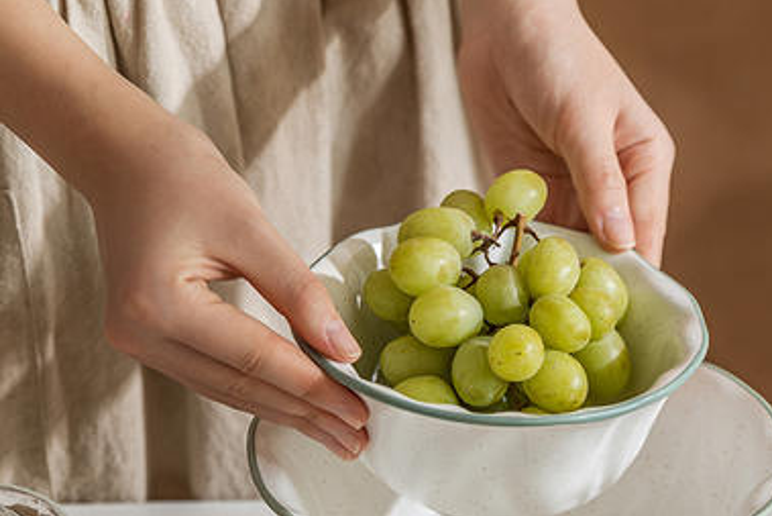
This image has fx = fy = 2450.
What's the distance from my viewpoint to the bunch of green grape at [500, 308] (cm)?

About 95.9 centimetres

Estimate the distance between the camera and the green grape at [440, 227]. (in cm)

About 97.0 centimetres

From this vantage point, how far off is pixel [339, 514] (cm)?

About 104.6 centimetres

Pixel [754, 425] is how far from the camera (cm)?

About 103.0 centimetres

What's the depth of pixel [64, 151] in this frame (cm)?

About 98.7 centimetres

